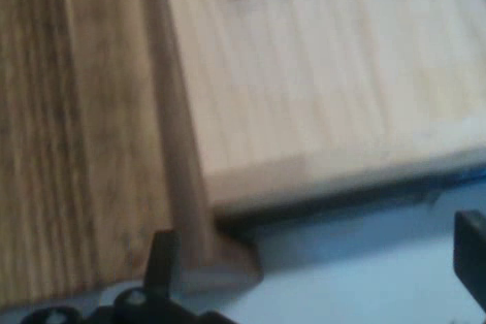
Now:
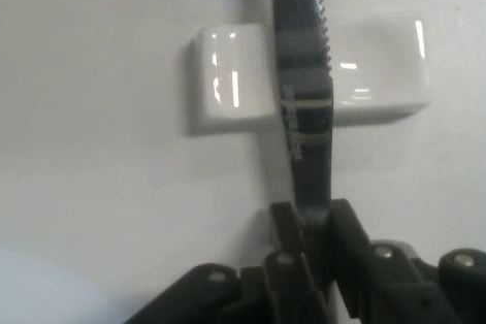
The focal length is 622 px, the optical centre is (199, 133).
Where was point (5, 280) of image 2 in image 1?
out of view
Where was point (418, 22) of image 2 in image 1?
out of view
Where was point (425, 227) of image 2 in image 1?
out of view
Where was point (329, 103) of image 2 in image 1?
out of view
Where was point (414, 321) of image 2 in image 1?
on the gripper
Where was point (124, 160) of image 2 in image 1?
out of view
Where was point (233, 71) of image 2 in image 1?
out of view
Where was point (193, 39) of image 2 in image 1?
out of view
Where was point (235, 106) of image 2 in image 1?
out of view
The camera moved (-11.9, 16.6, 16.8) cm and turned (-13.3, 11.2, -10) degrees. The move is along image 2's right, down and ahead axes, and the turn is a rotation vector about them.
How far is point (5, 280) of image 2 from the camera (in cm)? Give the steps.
Match in image 1: out of view, so can't triangulate
Depth by eye ~ 21.2 cm
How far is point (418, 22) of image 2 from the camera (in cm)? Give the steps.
Match in image 1: out of view, so can't triangulate
Depth by eye ~ 20.2 cm
